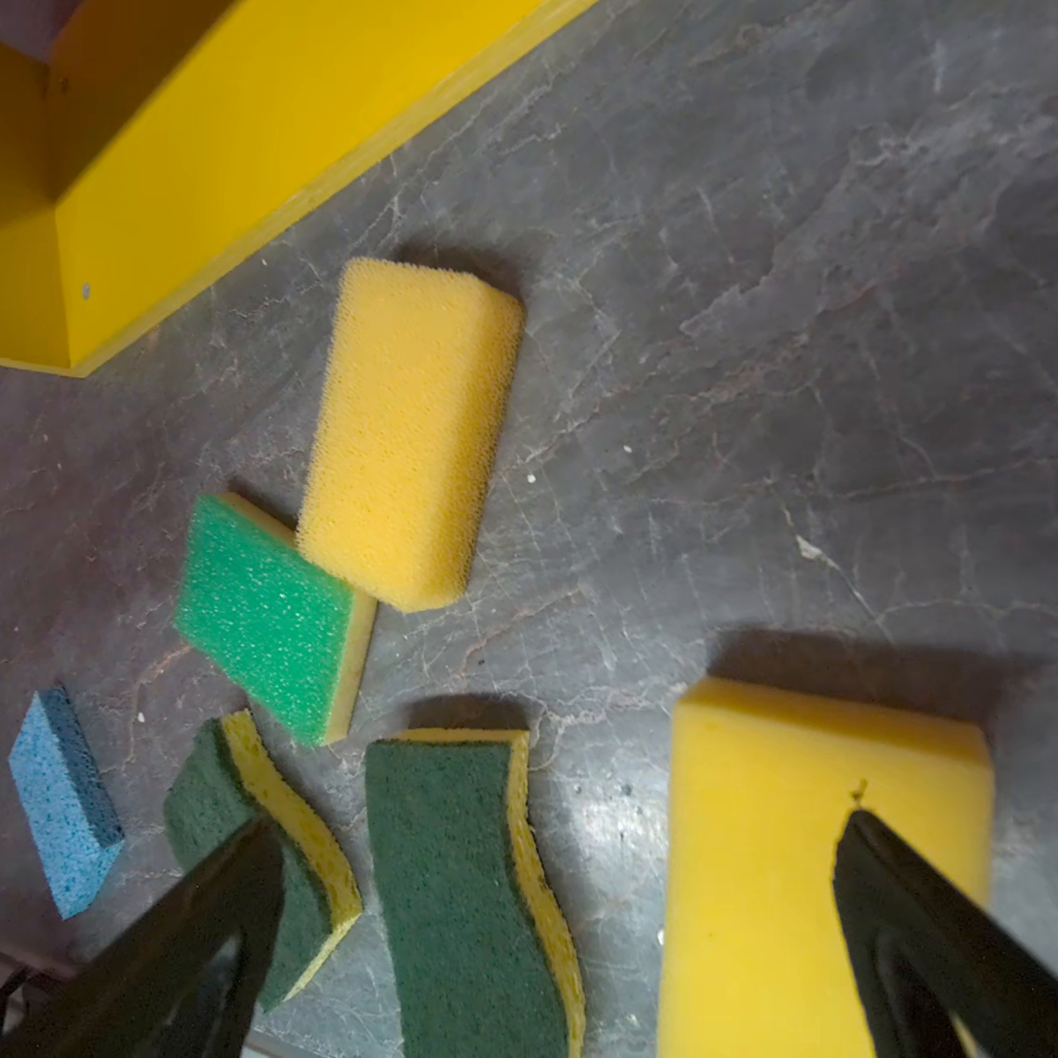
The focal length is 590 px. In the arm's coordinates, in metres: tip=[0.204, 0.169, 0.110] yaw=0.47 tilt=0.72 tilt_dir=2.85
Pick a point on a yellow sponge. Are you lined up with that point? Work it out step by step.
Yellow sponge: pixel (769, 823)
Going straight down, the gripper lands at: (700, 729)
Error right in the image: about 0.017 m
Error up in the image: about -0.018 m
Image right, in the arm's axes = (cos(yaw), sin(yaw)) = (cos(0.47), sin(0.47)) = (0.892, 0.453)
Image up, in the arm's axes = (-sin(yaw), cos(yaw)) = (-0.453, 0.892)
Move = error right * image right + error up * image up = 0.017 * (0.892, 0.453) + (-0.018) * (-0.453, 0.892) = (0.023, -0.008) m
Goal = tip + move = (0.204, 0.169) + (0.023, -0.008) = (0.227, 0.161) m
Length of the move = sqrt(0.023^2 + (-0.008)^2) = 0.024 m
Lined up (within 0.02 m)? 0.024 >= 0.02, so no
